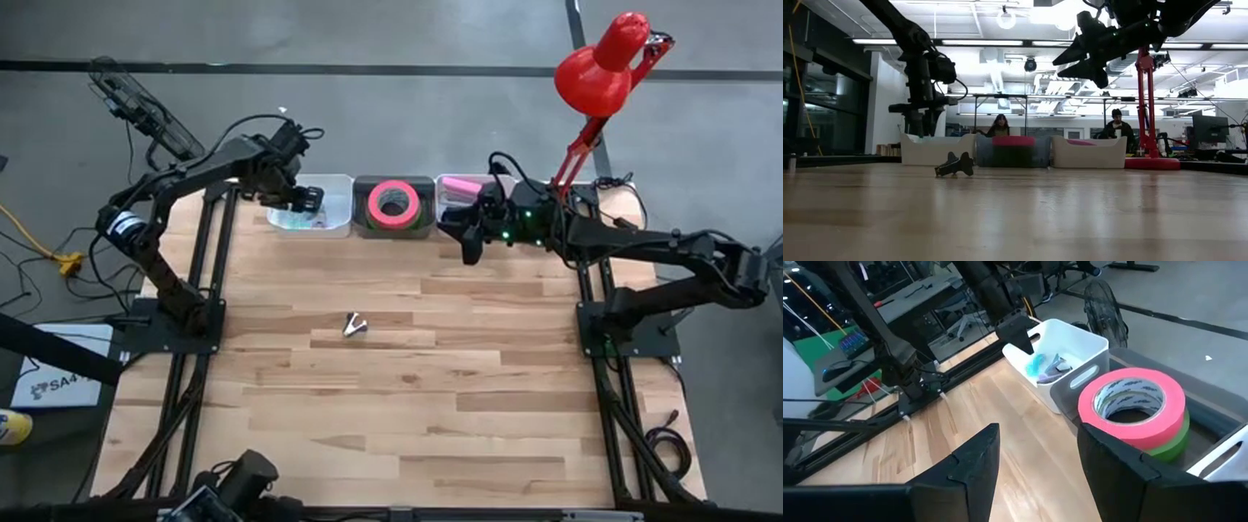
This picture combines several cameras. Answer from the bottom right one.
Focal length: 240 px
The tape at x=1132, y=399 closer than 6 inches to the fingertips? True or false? false
